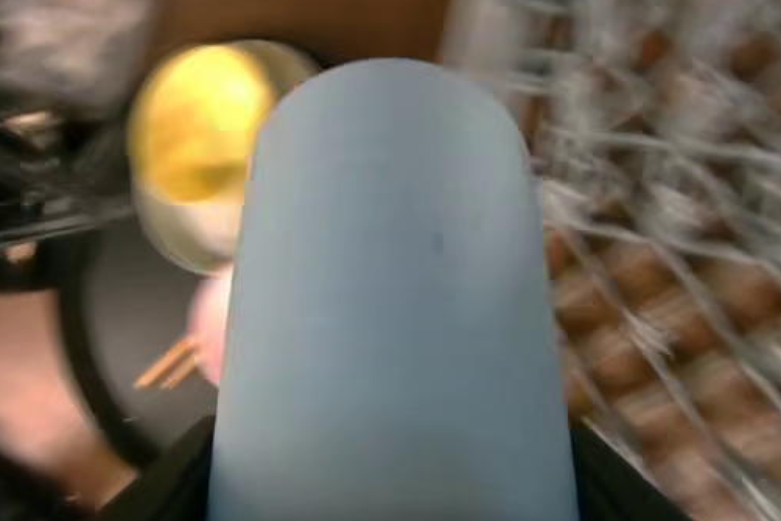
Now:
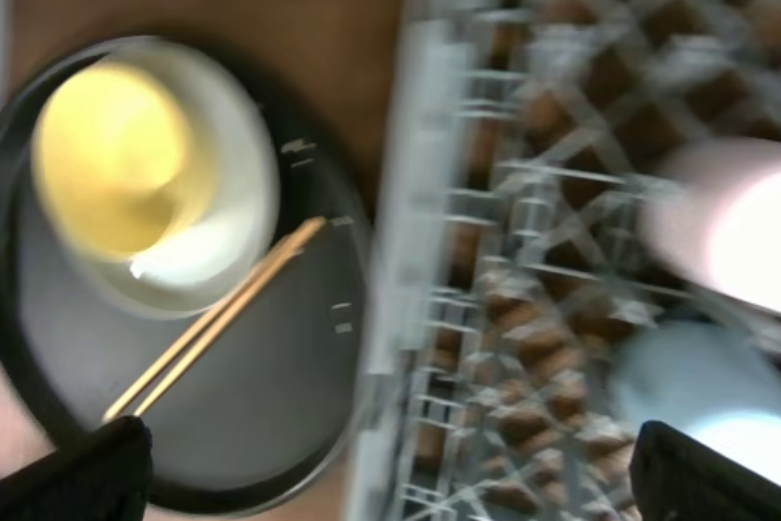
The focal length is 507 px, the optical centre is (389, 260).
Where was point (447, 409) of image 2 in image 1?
hidden
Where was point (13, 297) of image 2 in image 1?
[84, 266]
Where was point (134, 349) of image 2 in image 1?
[179, 316]
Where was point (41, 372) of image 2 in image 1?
[89, 339]
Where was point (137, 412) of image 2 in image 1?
[168, 383]
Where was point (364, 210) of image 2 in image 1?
hidden
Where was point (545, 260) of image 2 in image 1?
[585, 222]
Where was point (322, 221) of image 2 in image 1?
hidden
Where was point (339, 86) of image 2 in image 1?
hidden
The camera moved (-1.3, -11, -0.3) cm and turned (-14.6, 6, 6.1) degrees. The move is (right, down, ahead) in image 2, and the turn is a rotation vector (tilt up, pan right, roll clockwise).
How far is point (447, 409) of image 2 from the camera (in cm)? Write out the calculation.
In image 1: hidden, so can't triangulate
Depth by eye ≈ 32.8 cm
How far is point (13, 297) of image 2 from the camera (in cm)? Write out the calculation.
In image 1: (84, 266)
Lens distortion: small
With the camera's turn undone = (84, 266) rotated by (14.6, -6, -6.1) degrees = (-6, 169)
Shift in y = 169 − 297 = -128 px
Pixels from centre = 169 − 260 = -91 px
Depth = (focal length × move down − pixels from centre × move ahead) / shift = (507 × (-11) − (-91) × (-0.3)) / (-128) = (-5577 − 27.3) / (-128) = -5604.3 / (-128) = 43.8 cm
